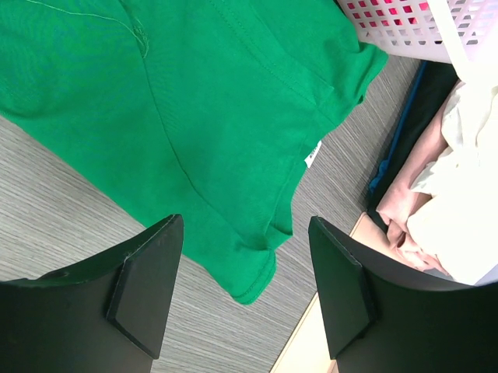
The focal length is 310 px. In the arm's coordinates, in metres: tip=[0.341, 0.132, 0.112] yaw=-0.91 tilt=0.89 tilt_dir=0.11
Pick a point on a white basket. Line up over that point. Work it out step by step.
White basket: at (455, 31)
Where the gripper would land: (183, 196)
Offset right in the picture ≈ 0.159 m
Offset up in the picture ≈ 0.115 m
Picture right, in the arm's axes = (cos(yaw), sin(yaw)) = (cos(-0.91), sin(-0.91)) = (0.614, -0.790)
Picture up, in the arm's axes = (-sin(yaw), cos(yaw)) = (0.790, 0.614)
Move = offset right * picture right + offset up * picture up = 0.159 * (0.614, -0.790) + 0.115 * (0.790, 0.614) = (0.188, -0.055) m
New position = tip + move = (0.341, 0.132) + (0.188, -0.055) = (0.529, 0.077) m
Distance to move = sqrt(0.188^2 + (-0.055)^2) = 0.196 m
Lined up before moving (within 0.02 m)? 0.196 >= 0.02, so no
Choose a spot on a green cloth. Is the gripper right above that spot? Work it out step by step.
Green cloth: at (191, 108)
Where the gripper would land: (183, 196)
Offset right in the picture ≈ 0.008 m
Offset up in the picture ≈ 0.062 m
Picture right, in the arm's axes = (cos(yaw), sin(yaw)) = (cos(-0.91), sin(-0.91)) = (0.614, -0.790)
Picture up, in the arm's axes = (-sin(yaw), cos(yaw)) = (0.790, 0.614)
Move = offset right * picture right + offset up * picture up = 0.008 * (0.614, -0.790) + 0.062 * (0.790, 0.614) = (0.054, 0.032) m
New position = tip + move = (0.341, 0.132) + (0.054, 0.032) = (0.395, 0.164) m
Distance to move = sqrt(0.054^2 + 0.032^2) = 0.063 m
Lined up (within 0.02 m)? 0.063 >= 0.02, so no
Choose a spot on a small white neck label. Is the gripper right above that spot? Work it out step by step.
Small white neck label: at (310, 158)
Where the gripper would land: (183, 196)
Offset right in the picture ≈ 0.130 m
Offset up in the picture ≈ 0.023 m
Picture right, in the arm's axes = (cos(yaw), sin(yaw)) = (cos(-0.91), sin(-0.91)) = (0.614, -0.790)
Picture up, in the arm's axes = (-sin(yaw), cos(yaw)) = (0.790, 0.614)
Move = offset right * picture right + offset up * picture up = 0.130 * (0.614, -0.790) + 0.023 * (0.790, 0.614) = (0.098, -0.089) m
New position = tip + move = (0.341, 0.132) + (0.098, -0.089) = (0.439, 0.043) m
Distance to move = sqrt(0.098^2 + (-0.089)^2) = 0.132 m
Lined up (within 0.02 m)? 0.132 >= 0.02, so no
